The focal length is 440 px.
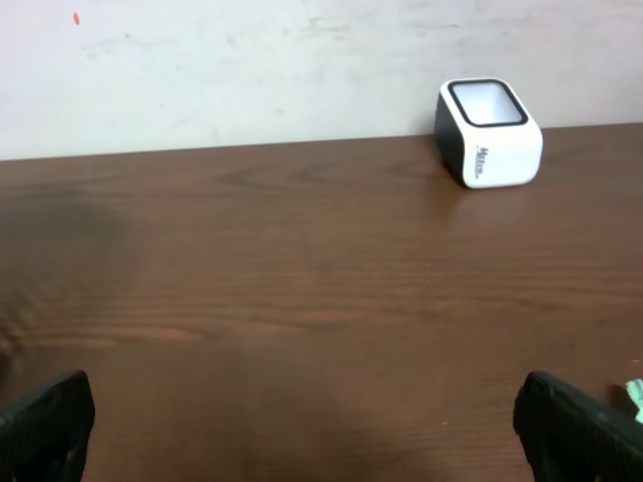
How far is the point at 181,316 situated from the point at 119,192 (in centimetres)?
22.8

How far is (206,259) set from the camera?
1.262ft

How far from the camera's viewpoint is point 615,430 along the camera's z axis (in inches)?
2.78

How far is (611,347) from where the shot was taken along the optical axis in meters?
0.307

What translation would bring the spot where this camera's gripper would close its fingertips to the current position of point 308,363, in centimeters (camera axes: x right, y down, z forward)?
(-0.3, 4.8, 19.7)

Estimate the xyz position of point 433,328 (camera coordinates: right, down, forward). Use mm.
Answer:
(81, 64, 320)

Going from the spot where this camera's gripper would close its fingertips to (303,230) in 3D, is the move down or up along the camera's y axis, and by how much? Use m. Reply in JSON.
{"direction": "up", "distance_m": 0.044}

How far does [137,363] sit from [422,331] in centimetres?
20.1

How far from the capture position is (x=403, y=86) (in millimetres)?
575

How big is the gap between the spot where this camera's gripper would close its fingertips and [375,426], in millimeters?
182

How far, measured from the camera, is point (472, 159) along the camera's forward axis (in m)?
0.463

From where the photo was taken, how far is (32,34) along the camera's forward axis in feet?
1.564

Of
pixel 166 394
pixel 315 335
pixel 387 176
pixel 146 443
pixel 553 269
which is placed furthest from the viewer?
pixel 387 176

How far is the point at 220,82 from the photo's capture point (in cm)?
53.7

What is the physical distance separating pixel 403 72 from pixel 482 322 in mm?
365

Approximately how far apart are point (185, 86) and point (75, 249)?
9.94 inches

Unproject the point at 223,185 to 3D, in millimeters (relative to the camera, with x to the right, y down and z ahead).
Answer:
(-113, -64, 495)

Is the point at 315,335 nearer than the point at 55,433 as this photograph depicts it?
No

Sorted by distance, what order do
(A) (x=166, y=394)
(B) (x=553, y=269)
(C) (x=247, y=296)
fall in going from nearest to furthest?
(A) (x=166, y=394)
(C) (x=247, y=296)
(B) (x=553, y=269)

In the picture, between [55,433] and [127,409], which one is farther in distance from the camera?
[127,409]

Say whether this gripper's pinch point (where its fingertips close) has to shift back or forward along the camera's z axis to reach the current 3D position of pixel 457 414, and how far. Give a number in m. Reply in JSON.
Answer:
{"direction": "forward", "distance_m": 0.169}

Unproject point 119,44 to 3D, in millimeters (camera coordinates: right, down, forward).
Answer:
(-237, -230, 496)

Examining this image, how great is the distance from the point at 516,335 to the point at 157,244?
0.312 m

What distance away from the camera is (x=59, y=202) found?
1.516 ft

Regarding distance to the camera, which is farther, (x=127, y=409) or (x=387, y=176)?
(x=387, y=176)

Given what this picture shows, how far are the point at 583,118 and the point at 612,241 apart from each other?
0.308m

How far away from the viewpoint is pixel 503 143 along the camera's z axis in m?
0.458
